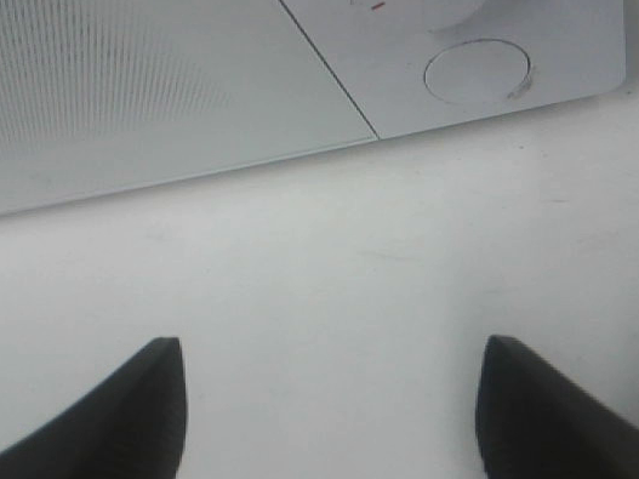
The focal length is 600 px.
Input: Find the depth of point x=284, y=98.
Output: 23.1 cm
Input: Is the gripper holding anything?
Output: No, it's empty.
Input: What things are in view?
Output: A plain pale surface, a grey panel with a finely textured section and a circular outline, and two dark gripper fingertips.
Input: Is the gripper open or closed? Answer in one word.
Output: Open
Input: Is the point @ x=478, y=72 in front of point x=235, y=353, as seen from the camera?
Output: Yes
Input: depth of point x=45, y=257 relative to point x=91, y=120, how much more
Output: 8.5 cm
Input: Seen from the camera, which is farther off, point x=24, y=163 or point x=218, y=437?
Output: Point x=24, y=163
